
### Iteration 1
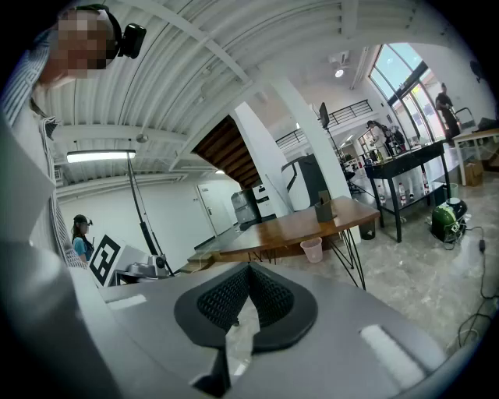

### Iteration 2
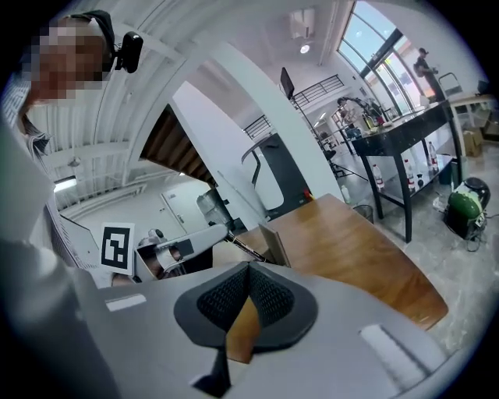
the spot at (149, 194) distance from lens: 281 cm
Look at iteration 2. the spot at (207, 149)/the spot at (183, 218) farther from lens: the spot at (183, 218)
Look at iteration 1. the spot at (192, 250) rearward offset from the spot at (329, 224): 253 cm
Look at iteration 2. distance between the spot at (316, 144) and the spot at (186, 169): 284 cm
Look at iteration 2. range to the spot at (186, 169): 267 cm
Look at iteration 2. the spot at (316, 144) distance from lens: 74 cm
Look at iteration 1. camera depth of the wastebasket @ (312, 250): 122 cm
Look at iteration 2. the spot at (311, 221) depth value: 41 cm
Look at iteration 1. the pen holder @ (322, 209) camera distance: 58 cm
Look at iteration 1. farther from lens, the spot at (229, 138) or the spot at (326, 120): the spot at (229, 138)
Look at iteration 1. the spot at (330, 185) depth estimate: 120 cm
